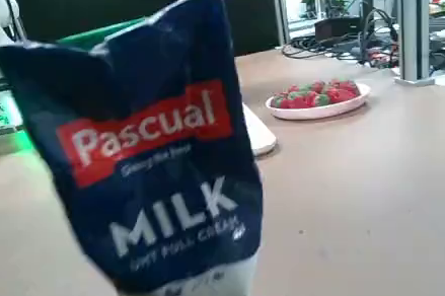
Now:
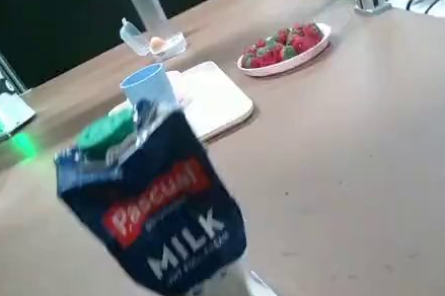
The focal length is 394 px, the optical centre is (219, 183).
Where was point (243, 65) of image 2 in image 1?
[272, 105]
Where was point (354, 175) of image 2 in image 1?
[386, 228]
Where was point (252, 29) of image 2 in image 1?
[286, 82]
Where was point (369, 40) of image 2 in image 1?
[410, 106]
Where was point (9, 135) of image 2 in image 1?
[15, 129]
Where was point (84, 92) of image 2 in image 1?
hidden
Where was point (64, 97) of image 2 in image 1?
hidden
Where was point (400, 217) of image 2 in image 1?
out of view
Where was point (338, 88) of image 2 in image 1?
[372, 142]
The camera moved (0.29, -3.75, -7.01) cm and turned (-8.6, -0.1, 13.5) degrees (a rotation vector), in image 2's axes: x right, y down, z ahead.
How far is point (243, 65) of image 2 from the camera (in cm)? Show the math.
Match in image 1: (272, 105)
Lens distortion: small
Corrected for the turn = (272, 105) rotated by (8.6, 0.1, -13.5) degrees = (247, 31)
Parallax in y = 31 - 65 = -34 px
Pixels from centre = 31 - 183 = -152 px
Depth = (focal length * move down - pixels from centre * move ahead) / parallax = (394 * (-3.75) - (-152) * (-7.01)) / (-34) = (-1477.5 - 1065.52) / (-34) = -2543.02 / (-34) = 74.8 cm
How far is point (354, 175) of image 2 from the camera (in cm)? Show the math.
Match in image 1: (386, 228)
Lens distortion: small
Corrected for the turn = (386, 228) rotated by (8.6, 0.1, -13.5) degrees = (386, 129)
Parallax in y = 129 - 175 = -46 px
Pixels from centre = 129 - 183 = -54 px
Depth = (focal length * move down - pixels from centre * move ahead) / parallax = (394 * (-3.75) - (-54) * (-7.01)) / (-46) = (-1477.5 - 378.54) / (-46) = -1856.04 / (-46) = 40.3 cm
